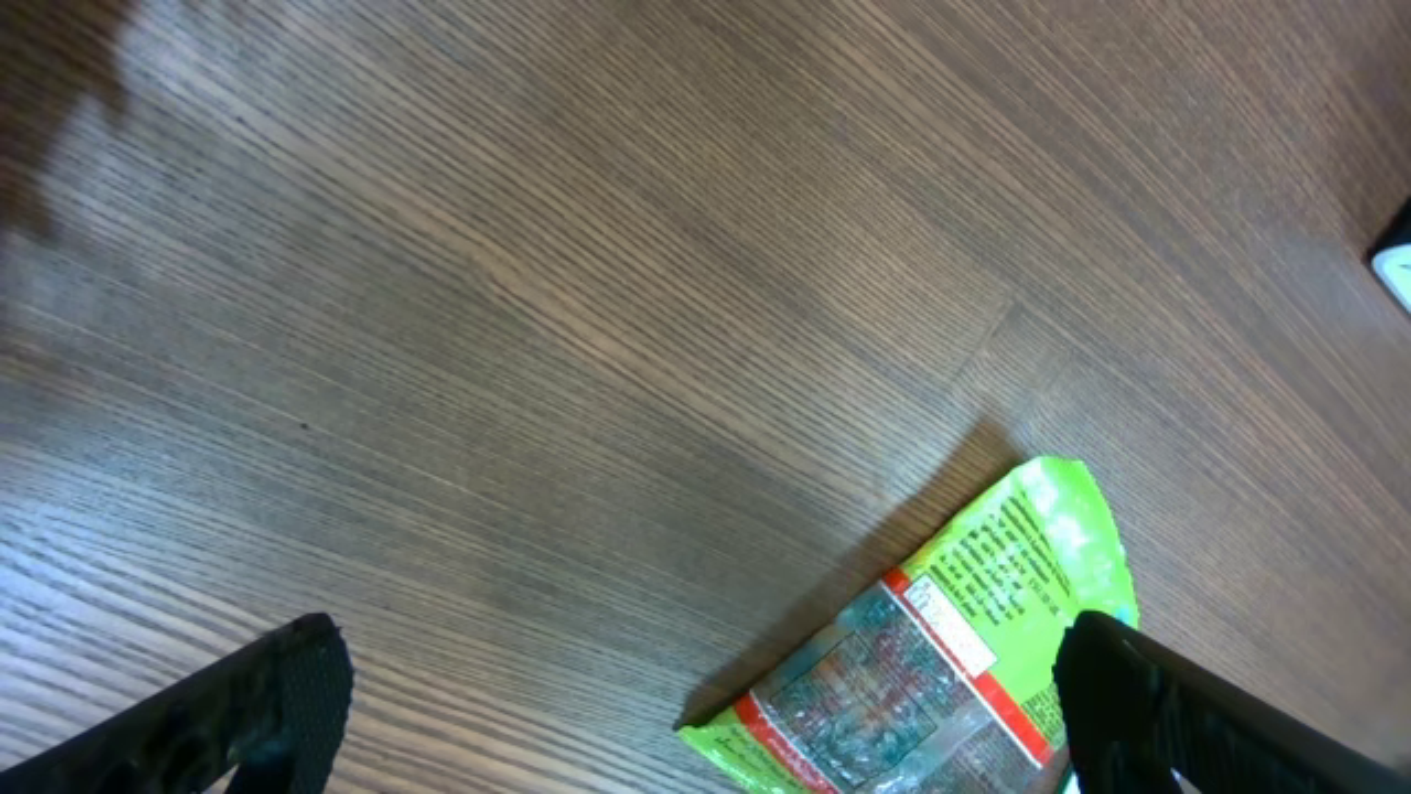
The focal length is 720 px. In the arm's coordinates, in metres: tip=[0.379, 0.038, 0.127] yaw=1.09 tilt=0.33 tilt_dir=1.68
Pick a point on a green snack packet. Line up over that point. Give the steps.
Green snack packet: at (909, 704)
Spot straight below the gripper: (584, 387)
Offset right in the picture ≈ 0.116 m
Offset up in the picture ≈ -0.128 m
Picture right, in the arm's axes = (cos(yaw), sin(yaw)) = (cos(1.09), sin(1.09)) = (0.462, 0.887)
Picture up, in the arm's axes = (-sin(yaw), cos(yaw)) = (-0.887, 0.462)
Move = offset right * picture right + offset up * picture up = 0.116 * (0.462, 0.887) + (-0.128) * (-0.887, 0.462) = (0.167, 0.044) m
New position = tip + move = (0.379, 0.038) + (0.167, 0.044) = (0.546, 0.082) m
Distance to move = sqrt(0.167^2 + 0.044^2) = 0.173 m
Lined up to begin with (within 0.02 m)? 0.173 >= 0.02, so no
